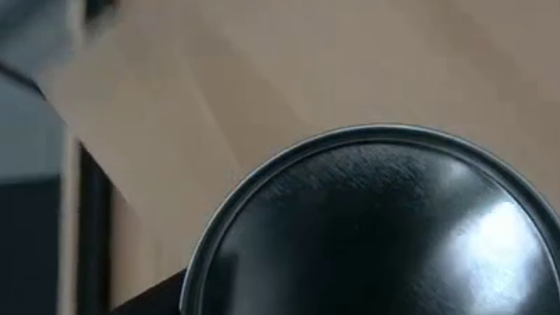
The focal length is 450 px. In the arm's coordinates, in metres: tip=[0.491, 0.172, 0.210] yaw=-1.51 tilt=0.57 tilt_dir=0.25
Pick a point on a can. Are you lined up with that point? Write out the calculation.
Can: at (386, 293)
Spot straight below the gripper: (380, 279)
Offset right in the picture ≈ 0.003 m
Offset up in the picture ≈ -0.003 m
Picture right, in the arm's axes = (cos(yaw), sin(yaw)) = (cos(-1.51), sin(-1.51)) = (0.061, -0.998)
Picture up, in the arm's axes = (-sin(yaw), cos(yaw)) = (0.998, 0.061)
Move = offset right × picture right + offset up × picture up = 0.003 × (0.061, -0.998) + (-0.003) × (0.998, 0.061) = (-0.003, -0.003) m
New position = tip + move = (0.491, 0.172) + (-0.003, -0.003) = (0.488, 0.169) m
Distance to move = √((-0.003)² + (-0.003)²) = 0.004 m
Lined up (within 0.02 m)? 0.004 < 0.02, so yes
